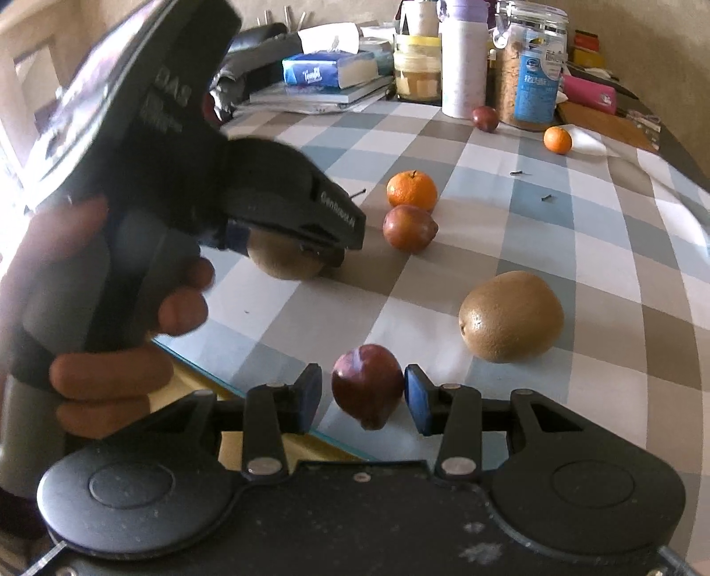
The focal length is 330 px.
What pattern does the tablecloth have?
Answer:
Checks in white, grey-blue and brown
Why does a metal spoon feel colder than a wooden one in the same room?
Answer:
Metal conducts heat away from your hand faster than wood does.
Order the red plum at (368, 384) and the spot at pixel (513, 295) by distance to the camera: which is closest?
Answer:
red plum at (368, 384)
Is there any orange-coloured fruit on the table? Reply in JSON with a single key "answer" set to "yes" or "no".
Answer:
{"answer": "yes"}
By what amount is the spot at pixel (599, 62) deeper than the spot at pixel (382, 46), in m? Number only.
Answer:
0.204
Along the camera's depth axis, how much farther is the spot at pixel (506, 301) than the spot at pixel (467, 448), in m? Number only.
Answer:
0.095
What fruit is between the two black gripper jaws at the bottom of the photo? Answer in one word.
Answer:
Plum
